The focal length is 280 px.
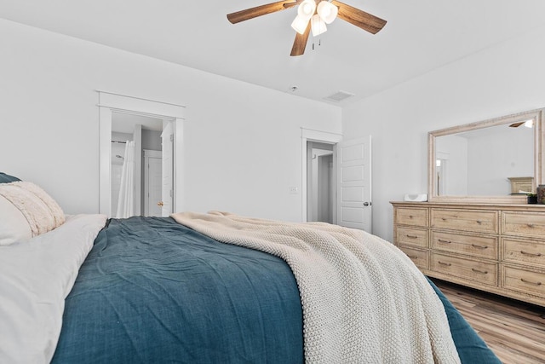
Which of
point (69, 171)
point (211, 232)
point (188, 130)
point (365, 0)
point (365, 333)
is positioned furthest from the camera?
point (188, 130)

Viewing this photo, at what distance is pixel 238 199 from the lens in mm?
3902

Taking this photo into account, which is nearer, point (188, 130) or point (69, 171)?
point (69, 171)

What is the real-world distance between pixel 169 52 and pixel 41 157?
1708 mm

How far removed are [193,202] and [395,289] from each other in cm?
292

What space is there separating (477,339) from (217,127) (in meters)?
3.37

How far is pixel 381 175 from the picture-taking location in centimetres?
439

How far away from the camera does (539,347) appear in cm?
189

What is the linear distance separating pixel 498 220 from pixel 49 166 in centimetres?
436

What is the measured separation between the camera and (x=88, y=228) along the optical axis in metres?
1.37

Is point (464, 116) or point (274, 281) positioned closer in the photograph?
point (274, 281)

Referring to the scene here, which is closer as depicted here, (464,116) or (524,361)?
(524,361)

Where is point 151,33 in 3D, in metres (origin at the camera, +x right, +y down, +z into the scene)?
(-1.24, -1.51, 2.90)

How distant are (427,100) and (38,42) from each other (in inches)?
177

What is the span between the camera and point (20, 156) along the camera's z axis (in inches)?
106

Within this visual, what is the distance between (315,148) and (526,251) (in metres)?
4.56

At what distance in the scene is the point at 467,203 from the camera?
3.10 meters

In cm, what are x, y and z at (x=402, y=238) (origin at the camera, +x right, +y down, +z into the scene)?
(163, 71, 359)

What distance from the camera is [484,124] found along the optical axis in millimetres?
3180

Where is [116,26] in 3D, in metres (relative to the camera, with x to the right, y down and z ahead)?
(-1.53, -1.52, 2.79)

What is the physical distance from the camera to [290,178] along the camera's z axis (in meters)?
4.42

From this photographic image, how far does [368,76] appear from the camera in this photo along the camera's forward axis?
12.7 feet

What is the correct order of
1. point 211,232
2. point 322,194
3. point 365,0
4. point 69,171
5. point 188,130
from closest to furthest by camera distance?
point 211,232
point 365,0
point 69,171
point 188,130
point 322,194
